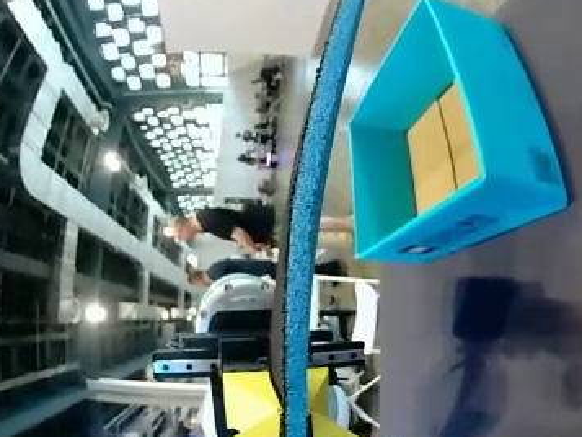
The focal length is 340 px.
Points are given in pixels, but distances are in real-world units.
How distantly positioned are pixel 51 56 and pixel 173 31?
219.2 cm

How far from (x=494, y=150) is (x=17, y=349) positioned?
20.441 feet

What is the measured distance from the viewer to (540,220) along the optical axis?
34.6 cm

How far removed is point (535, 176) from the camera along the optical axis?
0.963 ft

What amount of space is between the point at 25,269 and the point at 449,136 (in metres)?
6.146

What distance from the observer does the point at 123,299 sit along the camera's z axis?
6.623m

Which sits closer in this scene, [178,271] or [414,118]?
[414,118]

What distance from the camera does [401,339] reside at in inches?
27.29

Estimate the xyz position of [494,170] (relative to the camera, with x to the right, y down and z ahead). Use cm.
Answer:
(18.9, -5.4, 28.1)

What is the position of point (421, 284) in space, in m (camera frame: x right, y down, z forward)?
(0.260, 0.124, 0.639)

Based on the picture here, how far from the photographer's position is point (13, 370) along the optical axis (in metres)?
3.743

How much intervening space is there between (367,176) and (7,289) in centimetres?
574.4

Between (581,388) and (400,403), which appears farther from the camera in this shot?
(400,403)

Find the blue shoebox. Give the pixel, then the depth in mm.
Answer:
[458,132], 527 mm

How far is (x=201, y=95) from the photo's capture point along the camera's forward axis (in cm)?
708.0

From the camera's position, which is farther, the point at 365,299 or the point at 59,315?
the point at 59,315

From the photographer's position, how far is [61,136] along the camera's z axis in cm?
525.1

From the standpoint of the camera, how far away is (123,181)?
7.031 m
